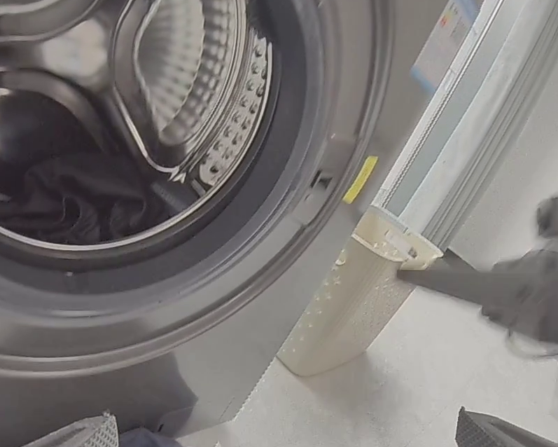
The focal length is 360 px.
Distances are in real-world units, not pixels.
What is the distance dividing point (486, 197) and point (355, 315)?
196.2 cm

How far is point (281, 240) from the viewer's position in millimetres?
380

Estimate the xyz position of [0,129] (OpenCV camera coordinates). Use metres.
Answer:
(-0.358, -0.123, 0.391)

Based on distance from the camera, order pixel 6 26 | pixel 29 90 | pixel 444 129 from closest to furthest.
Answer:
pixel 6 26 → pixel 29 90 → pixel 444 129

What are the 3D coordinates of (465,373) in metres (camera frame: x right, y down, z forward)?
(0.582, 0.461, 1.001)

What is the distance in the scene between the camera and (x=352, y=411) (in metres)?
0.685

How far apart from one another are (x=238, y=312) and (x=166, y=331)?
8.0 cm

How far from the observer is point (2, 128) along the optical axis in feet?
1.286

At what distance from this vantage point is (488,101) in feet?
5.431

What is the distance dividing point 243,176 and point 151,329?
0.589 feet

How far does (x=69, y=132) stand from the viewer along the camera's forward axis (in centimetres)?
44.5

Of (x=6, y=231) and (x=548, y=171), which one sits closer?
(x=6, y=231)

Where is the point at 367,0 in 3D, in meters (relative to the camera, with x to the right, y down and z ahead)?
(0.069, -0.176, 0.256)

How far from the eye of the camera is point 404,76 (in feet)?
1.076

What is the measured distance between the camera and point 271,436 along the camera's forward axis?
1.871 feet

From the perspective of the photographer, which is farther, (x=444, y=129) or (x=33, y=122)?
(x=444, y=129)

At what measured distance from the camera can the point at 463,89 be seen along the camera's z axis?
67.75 inches

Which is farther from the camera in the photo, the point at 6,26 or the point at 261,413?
the point at 261,413

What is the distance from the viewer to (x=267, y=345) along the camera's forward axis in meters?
0.479

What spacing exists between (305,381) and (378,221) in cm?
38.7

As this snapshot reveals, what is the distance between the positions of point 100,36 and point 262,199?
311 millimetres

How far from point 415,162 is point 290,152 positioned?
5.705 feet

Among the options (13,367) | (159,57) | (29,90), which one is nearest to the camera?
(13,367)
